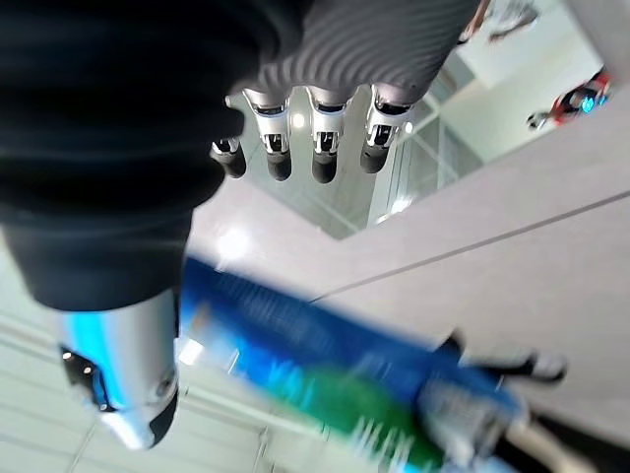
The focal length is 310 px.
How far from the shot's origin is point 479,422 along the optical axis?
0.20 metres

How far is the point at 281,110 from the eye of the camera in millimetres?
167

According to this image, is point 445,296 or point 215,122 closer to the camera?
point 215,122

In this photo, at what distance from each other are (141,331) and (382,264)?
0.79 metres

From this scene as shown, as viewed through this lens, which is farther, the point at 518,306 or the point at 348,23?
the point at 518,306

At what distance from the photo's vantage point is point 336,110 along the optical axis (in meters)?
0.16

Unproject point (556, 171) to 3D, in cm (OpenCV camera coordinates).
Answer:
(44.1, -13.8, 53.5)

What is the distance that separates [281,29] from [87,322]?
0.07 meters

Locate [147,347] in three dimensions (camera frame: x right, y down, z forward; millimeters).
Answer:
(-38, 23, 77)

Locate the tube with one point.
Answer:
[325,384]

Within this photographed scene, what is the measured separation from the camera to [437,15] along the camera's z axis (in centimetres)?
7.0

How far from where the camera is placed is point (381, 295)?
0.92m

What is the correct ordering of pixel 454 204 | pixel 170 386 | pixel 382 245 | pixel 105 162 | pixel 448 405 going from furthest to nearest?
pixel 382 245
pixel 454 204
pixel 448 405
pixel 170 386
pixel 105 162

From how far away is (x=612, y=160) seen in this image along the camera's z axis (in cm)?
50.0

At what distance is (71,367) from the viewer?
7.6 centimetres

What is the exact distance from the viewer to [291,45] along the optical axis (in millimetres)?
71

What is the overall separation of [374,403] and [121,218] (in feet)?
0.61

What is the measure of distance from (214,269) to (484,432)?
205 millimetres
